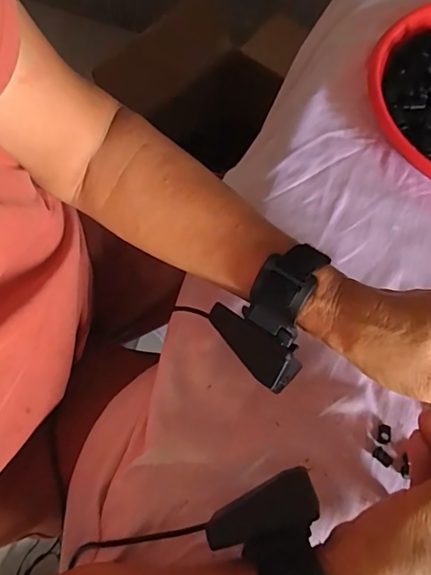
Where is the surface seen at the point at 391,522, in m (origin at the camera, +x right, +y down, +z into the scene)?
(0.098, 0.131, 0.260)

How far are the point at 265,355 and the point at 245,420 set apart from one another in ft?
0.207

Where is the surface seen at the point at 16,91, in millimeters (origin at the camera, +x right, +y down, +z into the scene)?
(-110, -109, 259)

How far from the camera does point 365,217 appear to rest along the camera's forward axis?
414 mm

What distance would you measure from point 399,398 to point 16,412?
27.7 cm

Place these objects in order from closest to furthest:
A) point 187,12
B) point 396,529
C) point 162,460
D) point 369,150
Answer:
1. point 396,529
2. point 162,460
3. point 369,150
4. point 187,12

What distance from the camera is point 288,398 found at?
355 mm

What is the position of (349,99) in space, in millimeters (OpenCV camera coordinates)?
(134, -188, 467)

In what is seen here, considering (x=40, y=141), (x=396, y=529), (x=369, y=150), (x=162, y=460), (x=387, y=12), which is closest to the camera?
(x=396, y=529)

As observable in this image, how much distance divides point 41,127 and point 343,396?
28.1cm

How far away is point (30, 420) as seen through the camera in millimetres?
323

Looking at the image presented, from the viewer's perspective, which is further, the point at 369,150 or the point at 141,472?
the point at 369,150

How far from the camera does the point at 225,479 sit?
1.074 ft

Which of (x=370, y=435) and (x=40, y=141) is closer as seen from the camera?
(x=40, y=141)

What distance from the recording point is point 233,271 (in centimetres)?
31.7

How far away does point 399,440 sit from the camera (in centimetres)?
34.3

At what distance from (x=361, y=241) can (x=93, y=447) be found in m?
0.281

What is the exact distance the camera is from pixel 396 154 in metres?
0.437

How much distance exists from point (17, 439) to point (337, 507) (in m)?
0.226

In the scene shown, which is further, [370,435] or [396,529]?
[370,435]

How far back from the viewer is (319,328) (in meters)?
0.289

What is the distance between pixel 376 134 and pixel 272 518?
1.152 ft

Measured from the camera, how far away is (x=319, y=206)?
0.422m
